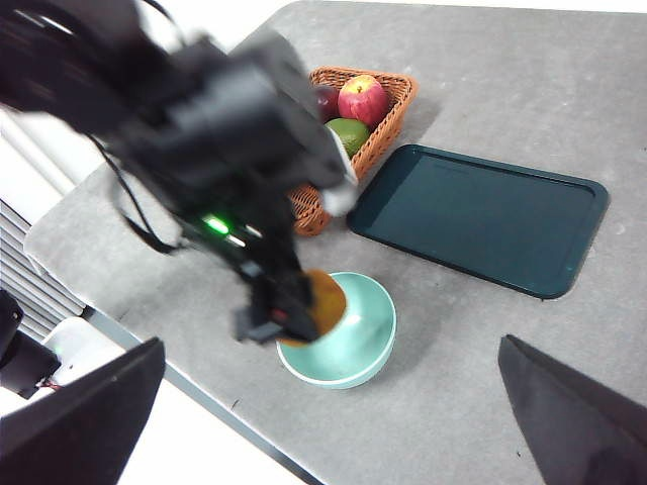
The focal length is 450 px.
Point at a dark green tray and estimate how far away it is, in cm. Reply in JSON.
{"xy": [513, 226], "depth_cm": 51.0}
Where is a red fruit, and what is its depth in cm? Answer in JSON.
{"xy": [362, 101], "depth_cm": 61.5}
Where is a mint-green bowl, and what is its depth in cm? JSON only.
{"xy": [342, 359], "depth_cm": 46.6}
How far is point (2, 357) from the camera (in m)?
0.497
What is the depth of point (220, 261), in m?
0.313
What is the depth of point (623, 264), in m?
0.453
